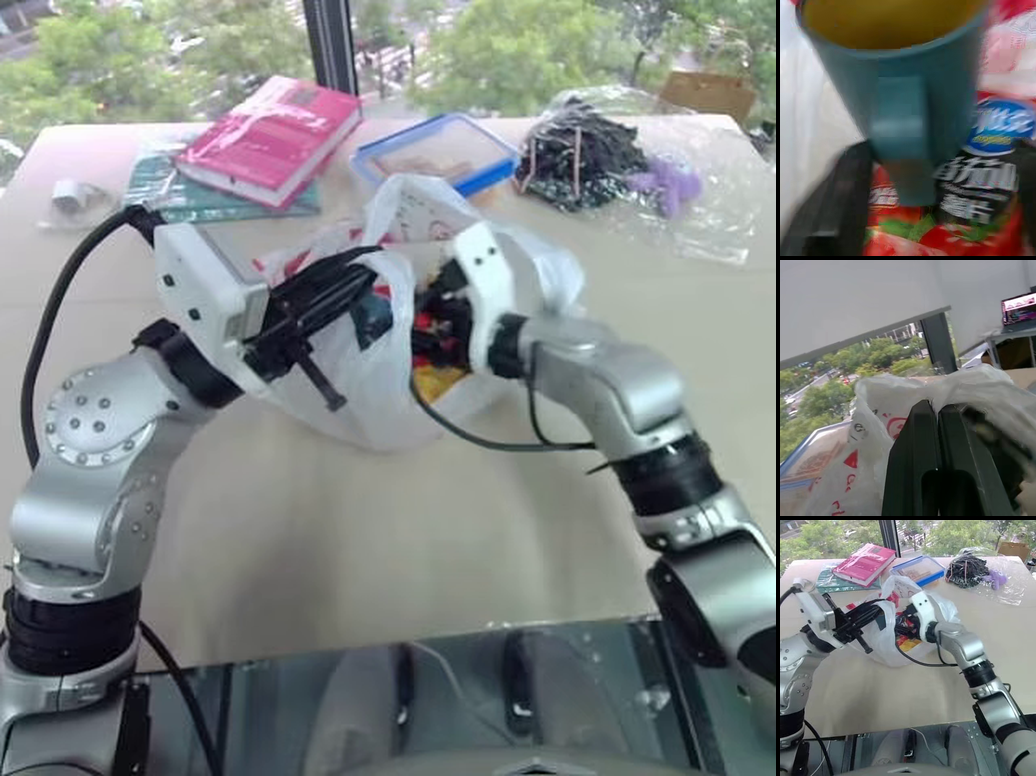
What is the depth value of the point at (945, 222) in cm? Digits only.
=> 11.5
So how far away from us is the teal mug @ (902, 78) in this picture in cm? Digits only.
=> 8.6
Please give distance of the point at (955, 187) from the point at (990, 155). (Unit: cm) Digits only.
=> 2.3
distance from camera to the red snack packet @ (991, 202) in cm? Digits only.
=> 11.4
